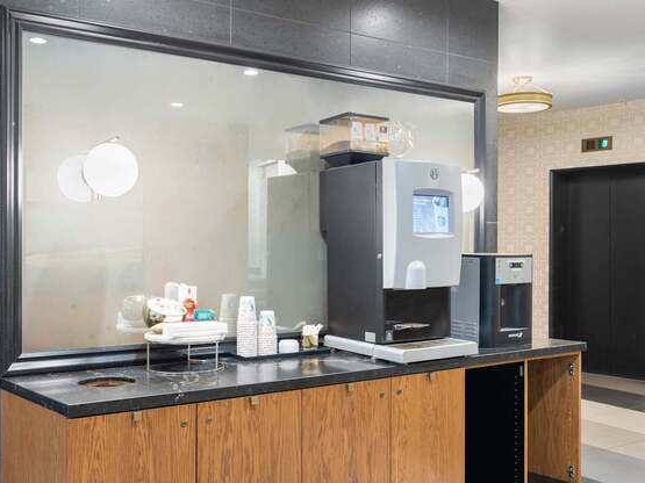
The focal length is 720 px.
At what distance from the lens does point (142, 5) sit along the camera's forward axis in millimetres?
2796

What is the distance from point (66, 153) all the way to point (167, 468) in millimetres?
1210

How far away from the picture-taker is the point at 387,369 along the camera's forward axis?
2.78 metres

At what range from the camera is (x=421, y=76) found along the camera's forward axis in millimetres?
3676

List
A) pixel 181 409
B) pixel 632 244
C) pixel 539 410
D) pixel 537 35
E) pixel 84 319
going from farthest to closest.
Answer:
pixel 632 244
pixel 537 35
pixel 539 410
pixel 84 319
pixel 181 409

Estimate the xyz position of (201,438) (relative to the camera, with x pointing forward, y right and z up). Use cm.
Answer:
(228, -38, -62)

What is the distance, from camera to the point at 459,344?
3.05 m

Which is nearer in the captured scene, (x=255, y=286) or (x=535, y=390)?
(x=255, y=286)

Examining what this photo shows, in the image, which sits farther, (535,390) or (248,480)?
(535,390)

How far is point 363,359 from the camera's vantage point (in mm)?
2993

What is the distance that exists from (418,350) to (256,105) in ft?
4.11

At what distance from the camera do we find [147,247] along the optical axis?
2.85 m

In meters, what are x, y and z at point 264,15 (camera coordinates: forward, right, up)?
(3.10, -0.25, 0.97)

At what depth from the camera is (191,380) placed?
8.08 feet

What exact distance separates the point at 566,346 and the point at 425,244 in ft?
3.39

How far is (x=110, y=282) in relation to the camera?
2766mm

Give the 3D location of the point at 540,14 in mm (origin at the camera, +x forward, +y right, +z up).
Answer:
(4142, 1246, 1296)

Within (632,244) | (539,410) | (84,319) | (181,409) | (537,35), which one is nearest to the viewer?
(181,409)

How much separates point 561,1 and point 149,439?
3160mm

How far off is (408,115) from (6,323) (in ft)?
7.02

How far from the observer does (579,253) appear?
23.7 ft

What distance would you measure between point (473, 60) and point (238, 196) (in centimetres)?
162
